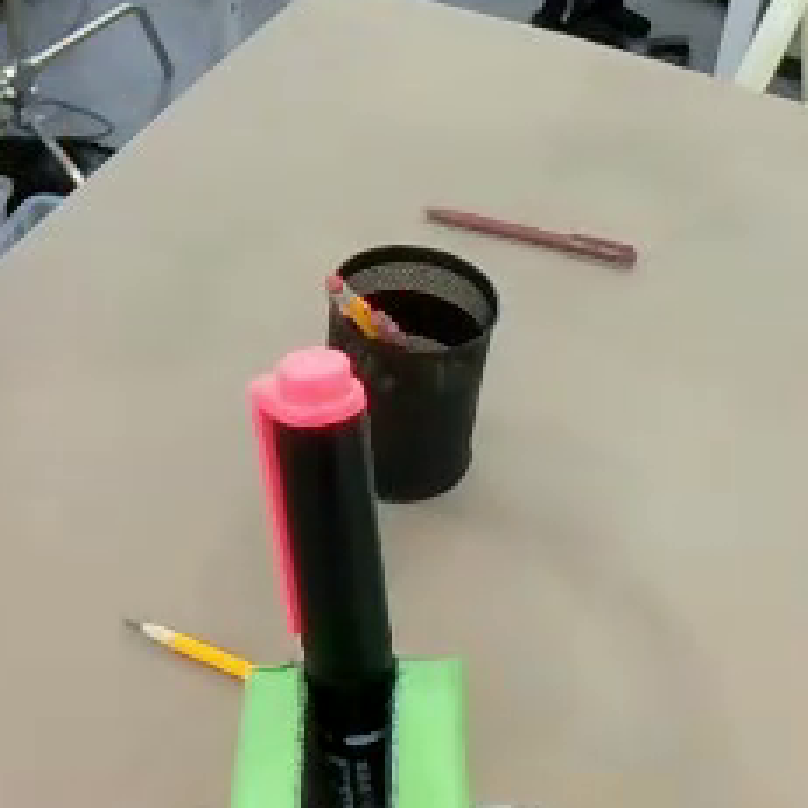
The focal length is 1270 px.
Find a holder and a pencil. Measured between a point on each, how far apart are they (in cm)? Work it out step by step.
Holder: pixel (414, 372), depth ≈ 58.4 cm
Pencil: pixel (197, 648), depth ≈ 55.9 cm
Offset across the image ≈ 15.8 cm
Depth offset = 58.4 - 55.9 = 2.5 cm
Total distance = √(offset across the image² + depth offset²) = √(15.8² + 2.5²) = 16.0 cm
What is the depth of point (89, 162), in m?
2.518
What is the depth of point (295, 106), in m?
0.928
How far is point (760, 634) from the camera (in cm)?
59.1
